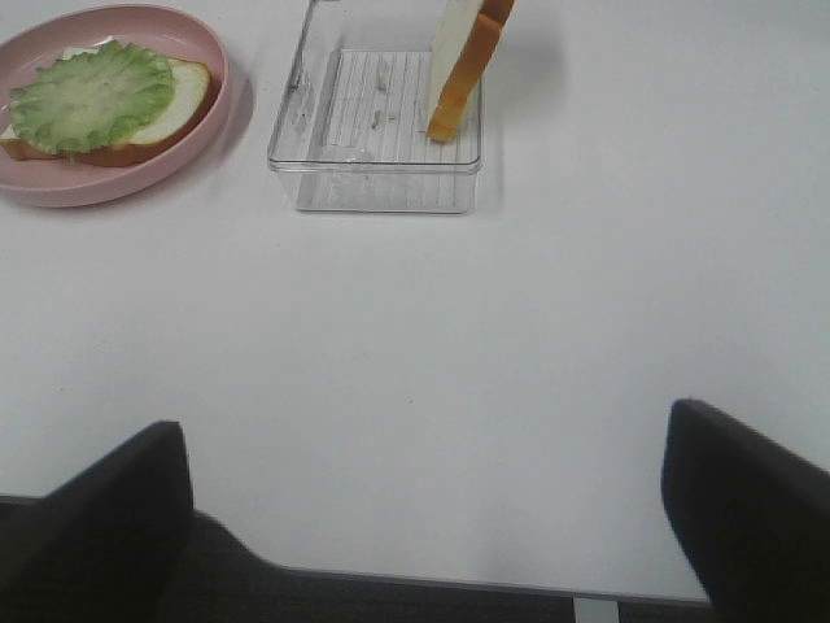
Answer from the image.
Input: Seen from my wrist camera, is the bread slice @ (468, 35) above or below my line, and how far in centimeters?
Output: 7.4 up
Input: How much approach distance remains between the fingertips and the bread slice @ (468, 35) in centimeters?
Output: 31.1
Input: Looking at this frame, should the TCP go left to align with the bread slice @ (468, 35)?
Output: No
